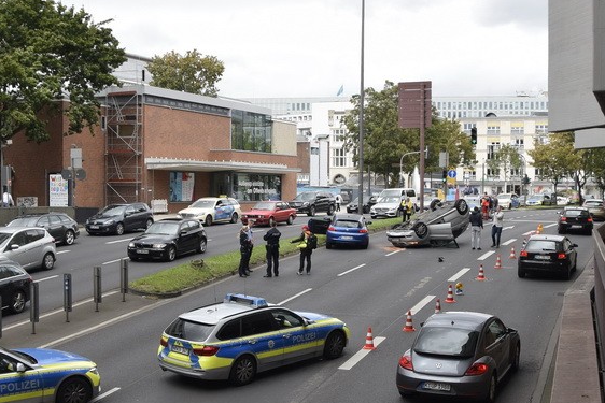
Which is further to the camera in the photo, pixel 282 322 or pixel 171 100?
pixel 171 100

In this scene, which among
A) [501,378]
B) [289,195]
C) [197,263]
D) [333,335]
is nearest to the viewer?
[501,378]

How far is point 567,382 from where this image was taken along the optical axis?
1205 centimetres

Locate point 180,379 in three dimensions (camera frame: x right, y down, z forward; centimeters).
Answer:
(-231, 337, 1583)

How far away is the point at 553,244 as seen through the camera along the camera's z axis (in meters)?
27.3

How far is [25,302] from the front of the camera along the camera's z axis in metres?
22.0

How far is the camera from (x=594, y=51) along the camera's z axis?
15.6m

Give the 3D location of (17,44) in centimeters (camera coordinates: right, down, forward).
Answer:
(-1554, -856, 4653)

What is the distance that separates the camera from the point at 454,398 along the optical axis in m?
13.4

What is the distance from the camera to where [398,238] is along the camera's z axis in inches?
1413

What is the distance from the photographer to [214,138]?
61027 millimetres

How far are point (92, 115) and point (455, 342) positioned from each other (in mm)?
37462

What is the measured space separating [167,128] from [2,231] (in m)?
28.5

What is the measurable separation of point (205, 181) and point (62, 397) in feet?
155

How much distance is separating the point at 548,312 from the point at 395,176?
58.4 m

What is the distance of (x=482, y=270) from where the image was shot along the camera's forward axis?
27.3 metres

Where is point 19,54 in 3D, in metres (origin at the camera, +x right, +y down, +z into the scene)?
(-14.38, -7.49, 43.39)

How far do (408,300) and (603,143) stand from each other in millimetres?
11450

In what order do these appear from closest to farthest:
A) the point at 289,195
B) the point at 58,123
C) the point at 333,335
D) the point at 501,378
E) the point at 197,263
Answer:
the point at 501,378 < the point at 333,335 < the point at 197,263 < the point at 58,123 < the point at 289,195

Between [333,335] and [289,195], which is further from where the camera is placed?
[289,195]

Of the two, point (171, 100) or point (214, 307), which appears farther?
point (171, 100)

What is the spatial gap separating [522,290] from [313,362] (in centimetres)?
1022

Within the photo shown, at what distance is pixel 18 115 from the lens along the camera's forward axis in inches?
1654
